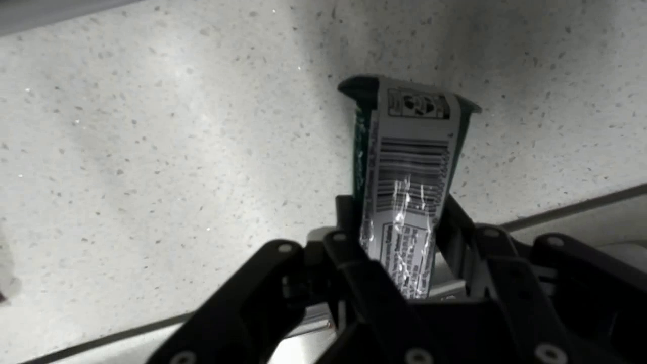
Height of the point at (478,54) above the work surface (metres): 0.00
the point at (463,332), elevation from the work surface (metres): 0.13
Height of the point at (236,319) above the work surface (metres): 0.12
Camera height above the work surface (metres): 0.19
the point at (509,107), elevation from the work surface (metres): 0.00
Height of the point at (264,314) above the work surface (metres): 0.11
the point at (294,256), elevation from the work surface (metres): 0.09
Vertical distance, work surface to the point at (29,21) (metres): 0.02
